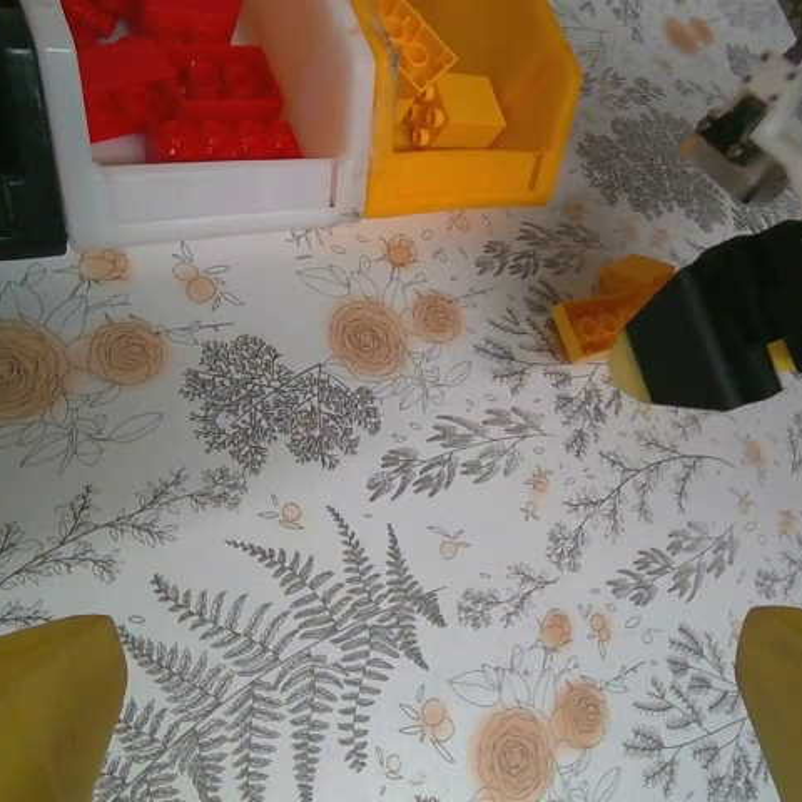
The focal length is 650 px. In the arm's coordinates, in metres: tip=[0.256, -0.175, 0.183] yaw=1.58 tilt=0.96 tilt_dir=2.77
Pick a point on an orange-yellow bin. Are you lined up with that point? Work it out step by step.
Orange-yellow bin: at (463, 167)
Going straight down, the gripper lands at: (211, 668)
Error right in the picture ≈ 0.085 m
Error up in the picture ≈ 0.224 m
Picture right, in the arm's axes = (cos(yaw), sin(yaw)) = (cos(1.58), sin(1.58)) = (-0.009, 1.000)
Picture up, in the arm's axes = (-sin(yaw), cos(yaw)) = (-1.000, -0.009)
Move = error right · picture right + error up · picture up = 0.085 · (-0.009, 1.000) + 0.224 · (-1.000, -0.009) = (-0.225, 0.083) m
New position = tip + move = (0.256, -0.175) + (-0.225, 0.083) = (0.031, -0.092) m
Distance to move = √((-0.225)² + 0.083²) = 0.240 m
Lined up (within 0.02 m)? 0.240 ≥ 0.02, so no
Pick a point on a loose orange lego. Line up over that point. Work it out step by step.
Loose orange lego: at (605, 308)
Going straight down, the gripper lands at: (211, 668)
Error right in the picture ≈ 0.190 m
Error up in the picture ≈ 0.186 m
Picture right, in the arm's axes = (cos(yaw), sin(yaw)) = (cos(1.58), sin(1.58)) = (-0.009, 1.000)
Picture up, in the arm's axes = (-sin(yaw), cos(yaw)) = (-1.000, -0.009)
Move = error right · picture right + error up · picture up = 0.190 · (-0.009, 1.000) + 0.186 · (-1.000, -0.009) = (-0.188, 0.188) m
New position = tip + move = (0.256, -0.175) + (-0.188, 0.188) = (0.068, 0.013) m
Distance to move = √((-0.188)² + 0.188²) = 0.266 m
Lined up to begin with (within 0.02 m)? 0.266 ≥ 0.02, so no
